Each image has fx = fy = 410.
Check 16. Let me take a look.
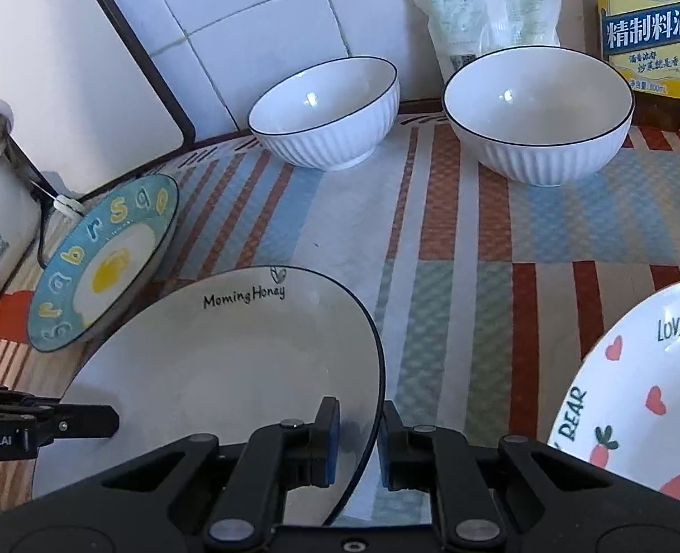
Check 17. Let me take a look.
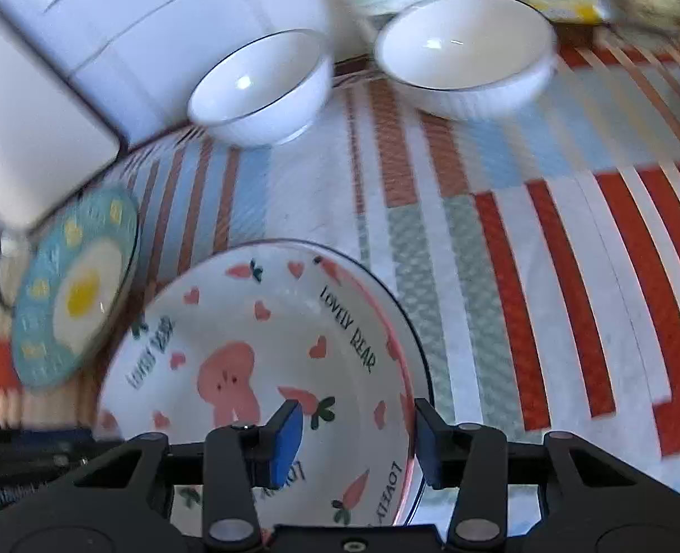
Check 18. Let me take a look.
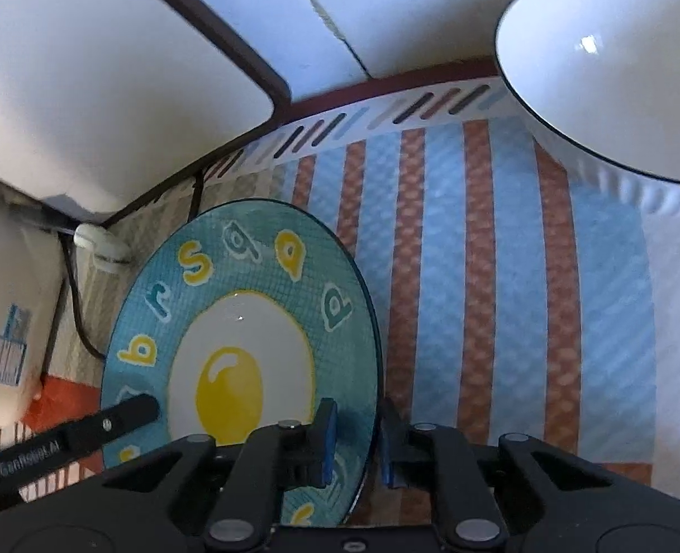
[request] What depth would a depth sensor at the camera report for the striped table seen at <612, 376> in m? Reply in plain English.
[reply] Maybe 0.12 m.
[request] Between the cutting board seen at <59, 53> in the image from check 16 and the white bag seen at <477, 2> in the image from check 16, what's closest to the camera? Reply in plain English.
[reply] The white bag, it seems.
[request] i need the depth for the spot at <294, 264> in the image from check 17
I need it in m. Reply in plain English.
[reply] 0.19 m or so.
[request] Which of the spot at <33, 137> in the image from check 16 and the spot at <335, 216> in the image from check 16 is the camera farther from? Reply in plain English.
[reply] That would be the spot at <33, 137> in the image from check 16.
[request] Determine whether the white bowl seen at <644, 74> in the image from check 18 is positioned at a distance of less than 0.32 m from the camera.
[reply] Yes.
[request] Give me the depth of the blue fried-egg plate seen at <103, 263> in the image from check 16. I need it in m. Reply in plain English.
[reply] 0.35 m from the camera.
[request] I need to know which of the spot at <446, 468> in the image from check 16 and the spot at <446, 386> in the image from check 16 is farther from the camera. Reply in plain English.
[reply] The spot at <446, 386> in the image from check 16, I'd say.
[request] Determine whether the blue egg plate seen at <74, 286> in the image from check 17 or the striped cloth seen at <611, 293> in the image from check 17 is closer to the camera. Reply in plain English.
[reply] The striped cloth.
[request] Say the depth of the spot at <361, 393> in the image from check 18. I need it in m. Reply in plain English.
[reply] 0.14 m from the camera.
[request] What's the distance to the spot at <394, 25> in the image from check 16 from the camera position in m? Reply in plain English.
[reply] It's roughly 0.30 m from the lens.
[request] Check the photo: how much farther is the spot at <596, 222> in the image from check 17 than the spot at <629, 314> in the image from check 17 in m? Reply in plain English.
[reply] by 0.03 m
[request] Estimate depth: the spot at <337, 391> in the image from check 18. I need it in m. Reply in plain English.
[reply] The spot at <337, 391> in the image from check 18 sits about 0.15 m away.
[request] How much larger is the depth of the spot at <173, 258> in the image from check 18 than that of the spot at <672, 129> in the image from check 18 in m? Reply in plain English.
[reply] It's 0.08 m farther away.
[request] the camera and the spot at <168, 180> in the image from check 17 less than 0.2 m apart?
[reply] No.
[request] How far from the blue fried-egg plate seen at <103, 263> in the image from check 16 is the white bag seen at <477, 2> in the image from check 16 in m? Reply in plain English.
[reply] They're about 0.39 m apart.
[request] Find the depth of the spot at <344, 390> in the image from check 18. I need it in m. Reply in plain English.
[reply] I'd estimate 0.15 m.
